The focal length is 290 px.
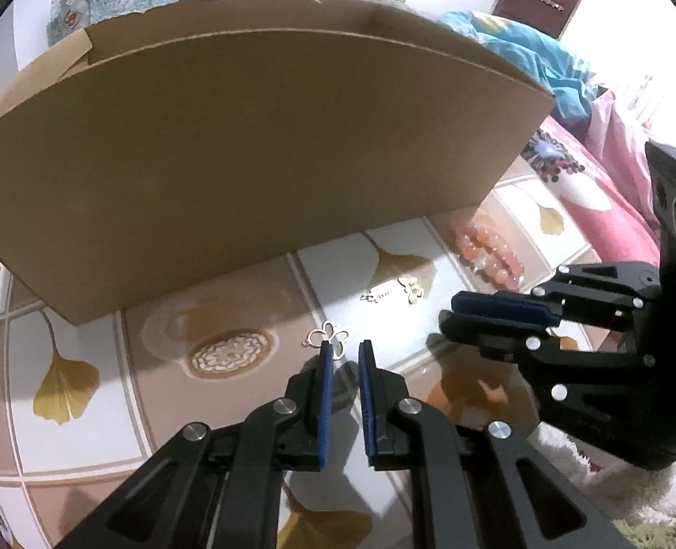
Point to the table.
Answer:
[82,436]

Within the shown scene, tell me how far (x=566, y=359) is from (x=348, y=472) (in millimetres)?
103

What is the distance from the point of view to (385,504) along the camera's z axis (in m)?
0.096

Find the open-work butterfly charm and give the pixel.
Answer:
(327, 337)

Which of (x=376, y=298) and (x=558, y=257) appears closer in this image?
(x=376, y=298)

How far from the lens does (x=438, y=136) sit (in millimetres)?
115

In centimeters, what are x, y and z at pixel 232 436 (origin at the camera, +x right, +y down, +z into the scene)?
(-3.0, 4.5, 6.7)

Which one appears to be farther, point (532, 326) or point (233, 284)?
point (233, 284)

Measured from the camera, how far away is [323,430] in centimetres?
7.2

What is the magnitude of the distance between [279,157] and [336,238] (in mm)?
78

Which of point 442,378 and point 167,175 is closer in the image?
point 167,175

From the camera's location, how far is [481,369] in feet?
0.458

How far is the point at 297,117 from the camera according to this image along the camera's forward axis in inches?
3.07

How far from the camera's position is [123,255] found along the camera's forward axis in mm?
89

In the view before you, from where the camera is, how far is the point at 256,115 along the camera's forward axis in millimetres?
71

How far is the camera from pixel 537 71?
0.436 meters

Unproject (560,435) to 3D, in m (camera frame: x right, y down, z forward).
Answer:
(0.149, 0.107, 0.127)

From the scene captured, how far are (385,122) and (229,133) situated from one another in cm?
5.6

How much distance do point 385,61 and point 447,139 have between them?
0.063 metres
